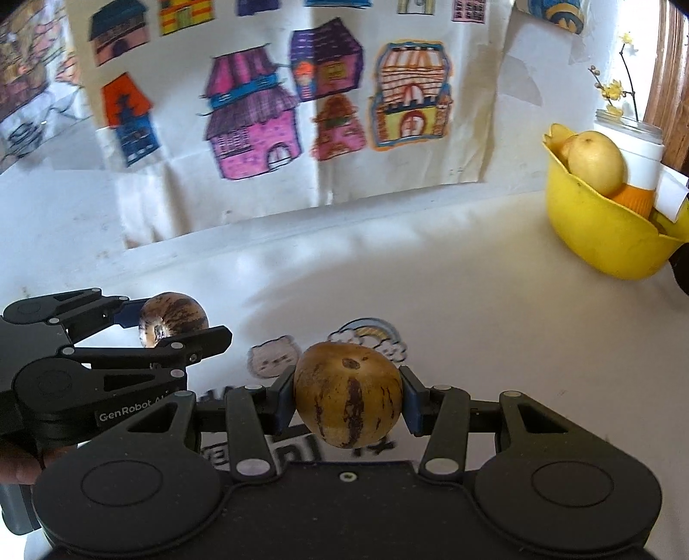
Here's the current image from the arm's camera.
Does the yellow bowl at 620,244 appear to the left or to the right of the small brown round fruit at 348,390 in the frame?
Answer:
right
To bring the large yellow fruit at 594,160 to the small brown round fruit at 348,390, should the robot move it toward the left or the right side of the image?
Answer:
left
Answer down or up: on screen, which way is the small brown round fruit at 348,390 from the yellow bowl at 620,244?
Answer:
down
